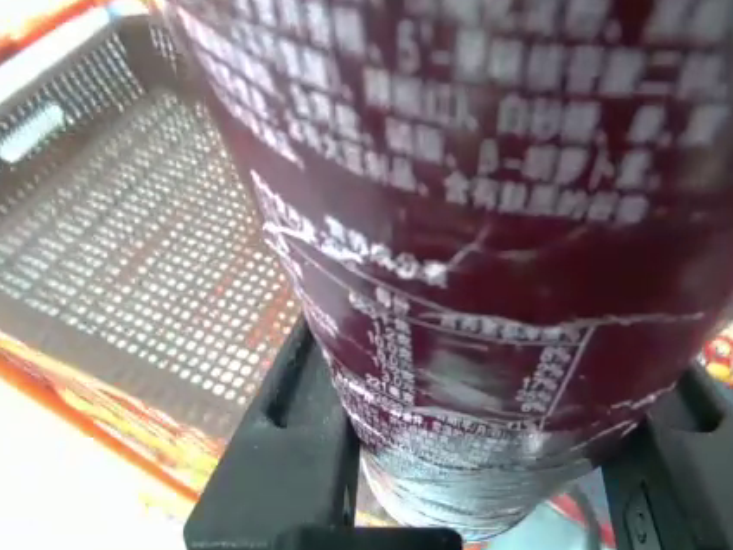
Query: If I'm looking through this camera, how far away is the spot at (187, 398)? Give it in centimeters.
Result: Depth: 41.3 centimeters.
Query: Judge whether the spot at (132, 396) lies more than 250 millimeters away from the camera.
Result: Yes.
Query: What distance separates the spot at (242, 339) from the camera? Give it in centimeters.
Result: It's 48.7 centimeters away.
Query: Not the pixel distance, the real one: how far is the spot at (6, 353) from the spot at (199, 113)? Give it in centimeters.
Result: I get 29.5 centimeters.
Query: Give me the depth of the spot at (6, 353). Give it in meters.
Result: Around 0.478 meters.
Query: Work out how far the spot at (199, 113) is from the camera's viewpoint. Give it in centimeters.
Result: I'd say 62.0 centimeters.
